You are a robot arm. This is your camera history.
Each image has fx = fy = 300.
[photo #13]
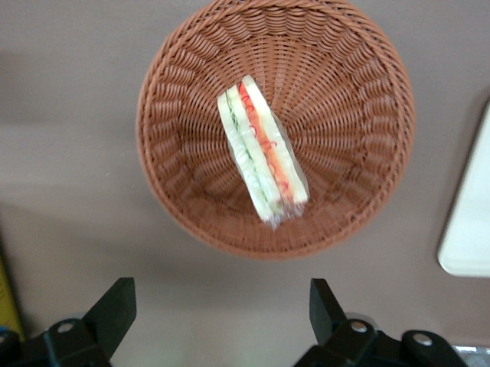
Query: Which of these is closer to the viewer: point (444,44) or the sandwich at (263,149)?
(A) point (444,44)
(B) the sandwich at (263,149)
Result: B
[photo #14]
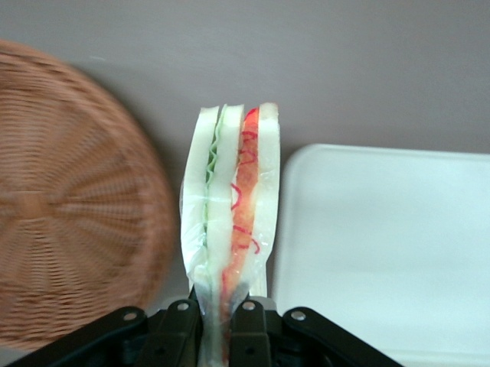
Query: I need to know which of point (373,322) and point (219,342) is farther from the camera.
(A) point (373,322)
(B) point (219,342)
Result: A
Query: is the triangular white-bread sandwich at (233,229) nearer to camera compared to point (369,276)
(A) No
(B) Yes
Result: B
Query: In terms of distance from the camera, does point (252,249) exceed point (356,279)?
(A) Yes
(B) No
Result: B
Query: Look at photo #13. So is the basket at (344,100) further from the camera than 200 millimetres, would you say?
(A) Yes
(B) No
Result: A
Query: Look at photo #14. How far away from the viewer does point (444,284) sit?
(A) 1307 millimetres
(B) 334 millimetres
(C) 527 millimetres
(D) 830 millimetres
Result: B
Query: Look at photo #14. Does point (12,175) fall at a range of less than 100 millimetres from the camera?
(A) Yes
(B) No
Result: B
